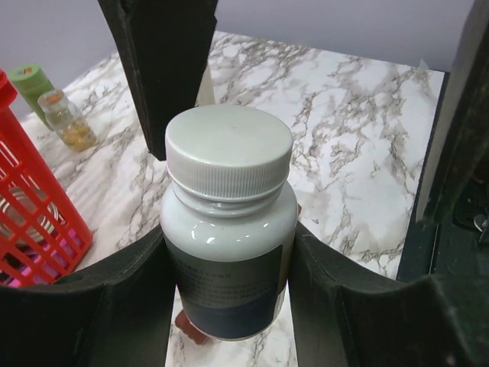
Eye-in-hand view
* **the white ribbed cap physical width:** 4cm
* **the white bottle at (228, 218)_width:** 5cm
